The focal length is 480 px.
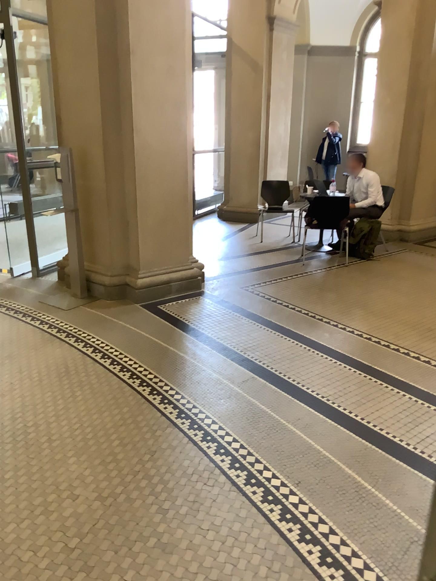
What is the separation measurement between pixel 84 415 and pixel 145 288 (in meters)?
1.99

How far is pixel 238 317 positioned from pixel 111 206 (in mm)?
1536

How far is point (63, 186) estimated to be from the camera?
4195 mm

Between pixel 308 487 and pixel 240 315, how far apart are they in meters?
2.11

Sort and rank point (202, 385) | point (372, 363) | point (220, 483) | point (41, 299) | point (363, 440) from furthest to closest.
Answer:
point (41, 299), point (372, 363), point (202, 385), point (363, 440), point (220, 483)

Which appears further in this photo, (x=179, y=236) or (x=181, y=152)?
(x=179, y=236)

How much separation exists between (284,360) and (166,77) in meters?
2.53

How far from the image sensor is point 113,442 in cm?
244

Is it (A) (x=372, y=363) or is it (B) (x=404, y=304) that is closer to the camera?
(A) (x=372, y=363)

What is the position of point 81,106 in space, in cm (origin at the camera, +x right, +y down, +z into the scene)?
(-117, -155, 412)

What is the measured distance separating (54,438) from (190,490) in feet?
2.63

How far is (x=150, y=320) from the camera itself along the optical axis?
4016 mm

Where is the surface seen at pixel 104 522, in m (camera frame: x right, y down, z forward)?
(-0.46, 0.94, 1.95)

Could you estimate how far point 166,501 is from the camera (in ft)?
6.76

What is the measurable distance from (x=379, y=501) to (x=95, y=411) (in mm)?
1536

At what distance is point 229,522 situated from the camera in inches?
77.0

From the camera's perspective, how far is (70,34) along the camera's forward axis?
13.0ft

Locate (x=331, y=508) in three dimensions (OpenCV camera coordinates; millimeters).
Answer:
(474, 925, 2035)

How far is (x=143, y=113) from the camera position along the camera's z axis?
4.10 meters

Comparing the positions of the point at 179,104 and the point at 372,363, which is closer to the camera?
the point at 372,363

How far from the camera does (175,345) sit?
140 inches

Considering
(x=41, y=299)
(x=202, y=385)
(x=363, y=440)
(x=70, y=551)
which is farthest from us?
(x=41, y=299)

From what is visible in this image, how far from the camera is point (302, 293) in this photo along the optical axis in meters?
4.71
